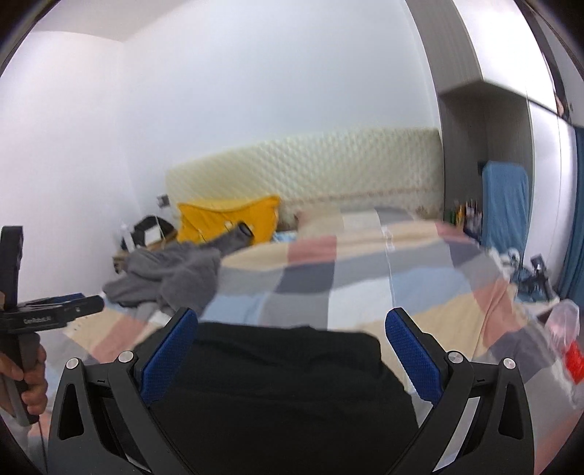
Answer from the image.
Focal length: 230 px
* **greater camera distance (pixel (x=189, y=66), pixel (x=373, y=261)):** pixel (x=189, y=66)
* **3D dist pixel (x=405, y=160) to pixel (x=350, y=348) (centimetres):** 107.9
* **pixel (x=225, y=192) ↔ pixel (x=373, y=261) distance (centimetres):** 93.1
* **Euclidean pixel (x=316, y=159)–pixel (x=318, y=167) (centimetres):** 4.7
